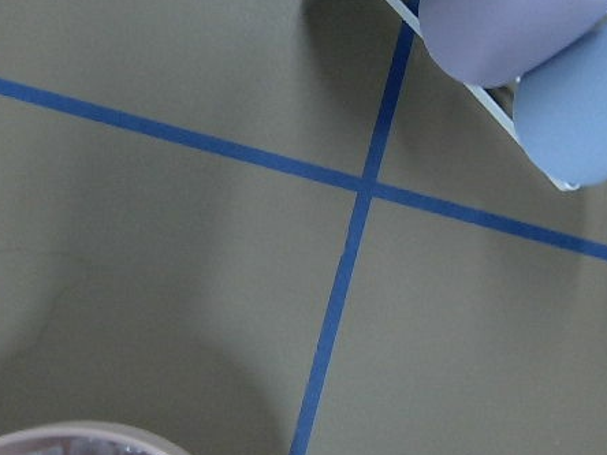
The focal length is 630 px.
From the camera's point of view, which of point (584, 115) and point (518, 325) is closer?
point (584, 115)

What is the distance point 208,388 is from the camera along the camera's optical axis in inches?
15.89

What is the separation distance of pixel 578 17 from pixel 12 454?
36.3 cm

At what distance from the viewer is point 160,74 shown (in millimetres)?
402

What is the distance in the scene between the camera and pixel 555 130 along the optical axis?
322mm

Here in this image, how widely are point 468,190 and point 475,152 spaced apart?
0.03 m

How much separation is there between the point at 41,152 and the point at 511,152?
302 mm

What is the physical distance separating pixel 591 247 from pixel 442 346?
120mm

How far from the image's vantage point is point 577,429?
415mm

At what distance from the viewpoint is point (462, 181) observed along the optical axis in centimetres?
41.2

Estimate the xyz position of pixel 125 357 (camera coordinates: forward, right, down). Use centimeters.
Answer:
(40.1, -10.9, 8.0)

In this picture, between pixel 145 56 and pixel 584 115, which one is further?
pixel 145 56

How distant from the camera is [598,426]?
0.42 m

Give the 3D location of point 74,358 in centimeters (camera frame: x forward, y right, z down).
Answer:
(39.9, -13.9, 8.0)

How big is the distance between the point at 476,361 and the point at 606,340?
0.294 feet

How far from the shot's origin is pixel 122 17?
401 mm

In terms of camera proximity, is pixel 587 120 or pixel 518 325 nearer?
pixel 587 120

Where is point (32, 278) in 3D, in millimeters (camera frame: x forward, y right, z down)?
(398, -166, 31)

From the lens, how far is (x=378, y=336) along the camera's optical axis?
40.9 centimetres

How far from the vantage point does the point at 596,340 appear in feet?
1.36

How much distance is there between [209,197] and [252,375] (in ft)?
0.38
